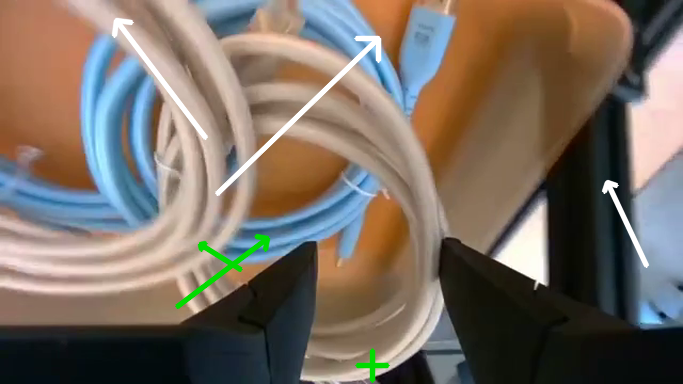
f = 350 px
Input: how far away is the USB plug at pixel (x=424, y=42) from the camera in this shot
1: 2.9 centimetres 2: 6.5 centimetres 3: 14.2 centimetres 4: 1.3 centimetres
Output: 3
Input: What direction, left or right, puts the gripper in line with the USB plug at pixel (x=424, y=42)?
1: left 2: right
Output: 2
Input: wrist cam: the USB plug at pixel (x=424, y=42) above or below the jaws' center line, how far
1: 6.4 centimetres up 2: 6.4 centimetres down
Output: 1
